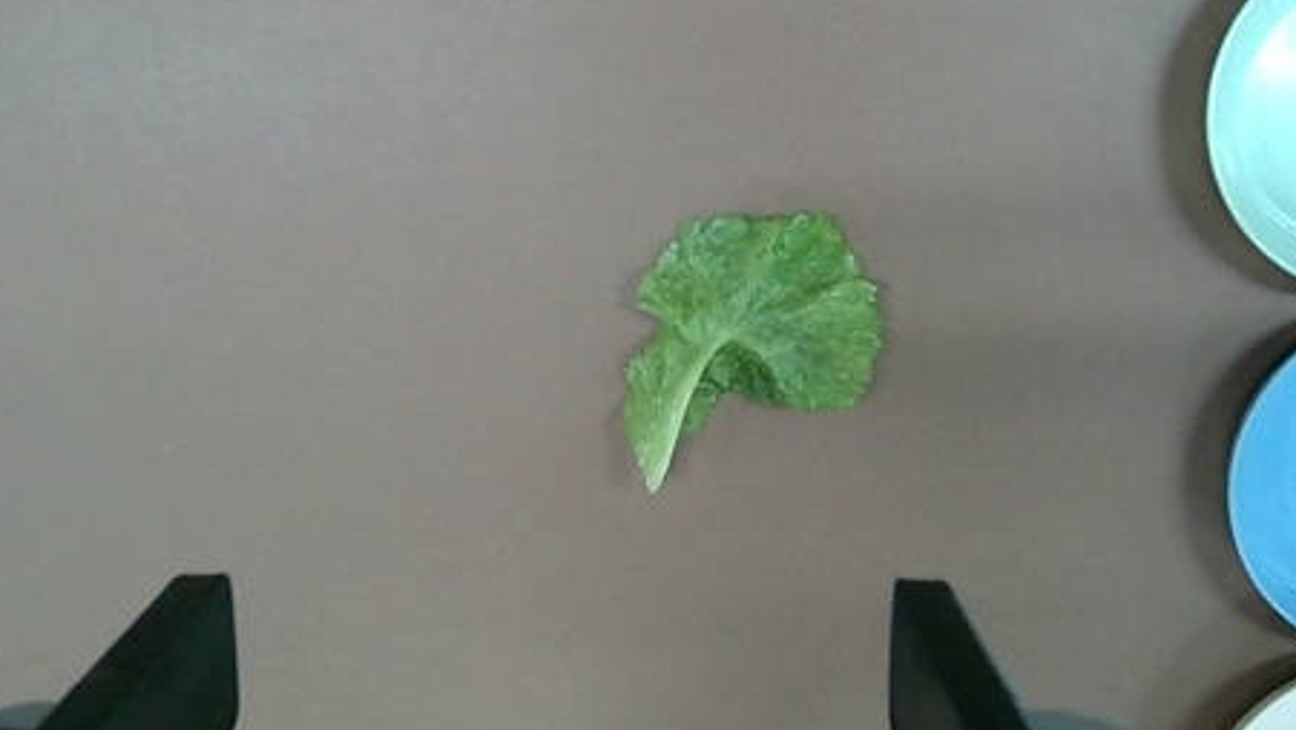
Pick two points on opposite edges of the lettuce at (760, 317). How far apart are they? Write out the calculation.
Real size ≈ 13.9 cm
Edge pixels: (629, 376), (860, 274)
Size in pixels = √((860 - 629)² + (376 - 274)²) = 253 px
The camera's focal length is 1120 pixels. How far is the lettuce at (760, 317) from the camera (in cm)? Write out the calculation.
Distance from the camera = focal length · real size / size in pixels = 1120 · 13.9 / 253 = 61.5 cm
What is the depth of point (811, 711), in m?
0.65
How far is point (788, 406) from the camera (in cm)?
62.7
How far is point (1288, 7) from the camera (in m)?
0.59
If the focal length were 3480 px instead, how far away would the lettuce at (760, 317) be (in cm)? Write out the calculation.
Distance from the camera = focal length · real size / size in pixels = 3480 · 13.9 / 253 = 191.2 cm
